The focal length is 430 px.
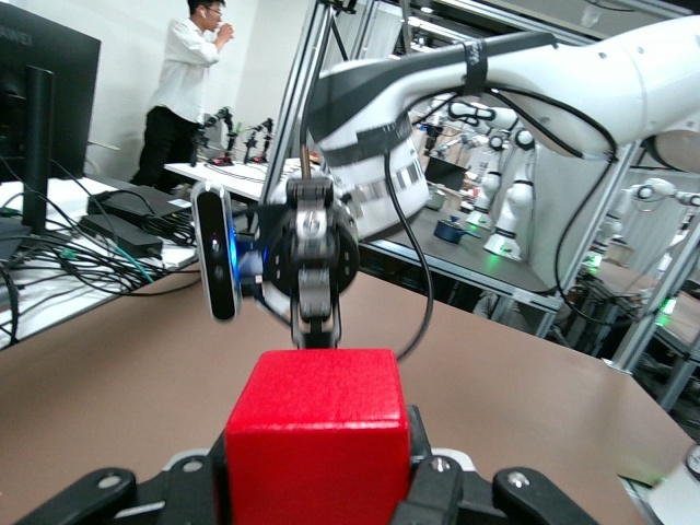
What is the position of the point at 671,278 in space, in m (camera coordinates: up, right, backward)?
(-0.031, 0.893, -1.180)

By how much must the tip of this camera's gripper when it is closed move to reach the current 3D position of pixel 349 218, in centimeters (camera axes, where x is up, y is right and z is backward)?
(10.3, 0.7, -19.2)

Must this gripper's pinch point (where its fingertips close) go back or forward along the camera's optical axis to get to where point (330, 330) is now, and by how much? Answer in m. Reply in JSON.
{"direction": "forward", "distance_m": 0.184}

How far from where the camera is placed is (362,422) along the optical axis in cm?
11.1

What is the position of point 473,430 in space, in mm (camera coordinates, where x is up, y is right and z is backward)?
(-271, 199, -702)

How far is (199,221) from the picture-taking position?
0.286 meters

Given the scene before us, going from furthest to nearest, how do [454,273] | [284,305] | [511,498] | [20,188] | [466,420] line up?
[454,273], [20,188], [466,420], [284,305], [511,498]

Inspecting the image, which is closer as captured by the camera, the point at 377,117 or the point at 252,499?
the point at 252,499

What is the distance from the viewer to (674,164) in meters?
0.452

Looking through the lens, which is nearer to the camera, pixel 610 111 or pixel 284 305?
pixel 284 305

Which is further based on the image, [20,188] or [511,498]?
[20,188]

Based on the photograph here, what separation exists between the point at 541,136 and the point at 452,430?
47.2 cm

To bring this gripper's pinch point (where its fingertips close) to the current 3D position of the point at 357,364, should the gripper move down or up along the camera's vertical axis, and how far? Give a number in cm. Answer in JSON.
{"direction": "up", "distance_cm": 3.0}

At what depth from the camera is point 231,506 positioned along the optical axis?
0.381ft

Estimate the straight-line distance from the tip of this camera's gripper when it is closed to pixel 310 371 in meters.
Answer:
0.038

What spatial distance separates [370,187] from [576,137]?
0.677 feet

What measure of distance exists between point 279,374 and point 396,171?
311 mm

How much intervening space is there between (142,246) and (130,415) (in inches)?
19.97

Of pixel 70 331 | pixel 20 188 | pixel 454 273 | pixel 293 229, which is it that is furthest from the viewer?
pixel 454 273

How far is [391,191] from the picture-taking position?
1.359 ft

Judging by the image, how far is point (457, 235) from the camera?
232.3 cm

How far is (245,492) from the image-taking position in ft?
0.368

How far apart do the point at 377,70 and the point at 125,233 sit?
0.768 metres

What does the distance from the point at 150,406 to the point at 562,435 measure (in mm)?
697

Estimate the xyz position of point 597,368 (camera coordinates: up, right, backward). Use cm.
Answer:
(-28.2, 68.4, -117.7)

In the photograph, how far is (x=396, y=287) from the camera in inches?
51.02

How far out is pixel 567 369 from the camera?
1.095 meters
